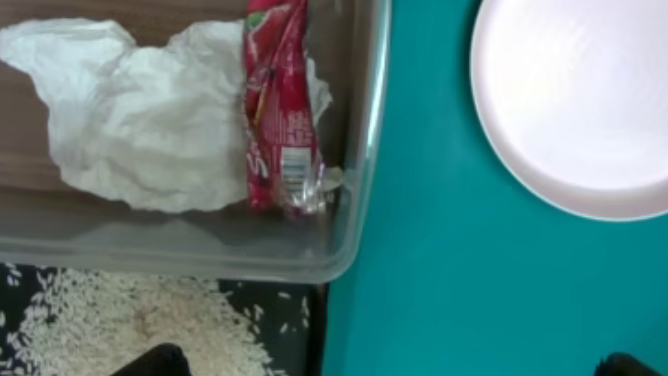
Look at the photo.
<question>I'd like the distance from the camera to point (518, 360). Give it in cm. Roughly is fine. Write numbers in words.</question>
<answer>Thirty-eight centimetres.</answer>
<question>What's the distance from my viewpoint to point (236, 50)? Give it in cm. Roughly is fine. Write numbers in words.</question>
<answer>Thirty-four centimetres.</answer>
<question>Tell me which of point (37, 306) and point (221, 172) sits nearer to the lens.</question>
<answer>Point (221, 172).</answer>
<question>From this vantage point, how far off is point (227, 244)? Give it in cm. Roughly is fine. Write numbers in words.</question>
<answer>Thirty-one centimetres.</answer>
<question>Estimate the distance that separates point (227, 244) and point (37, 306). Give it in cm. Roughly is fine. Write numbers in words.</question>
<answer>Fifteen centimetres.</answer>
